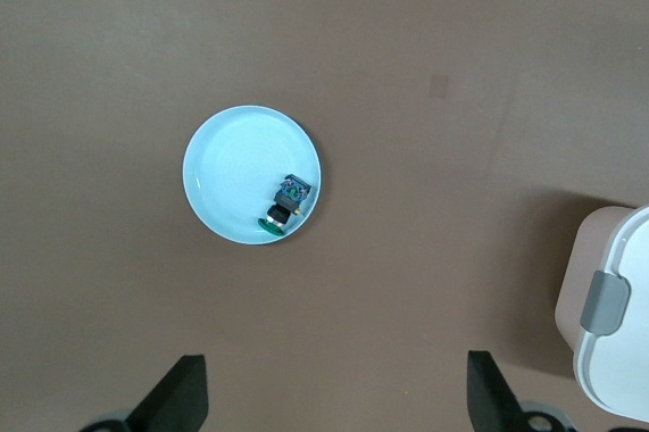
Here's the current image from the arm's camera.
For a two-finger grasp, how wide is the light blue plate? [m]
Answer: 0.184 m
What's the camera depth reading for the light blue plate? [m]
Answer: 0.593 m
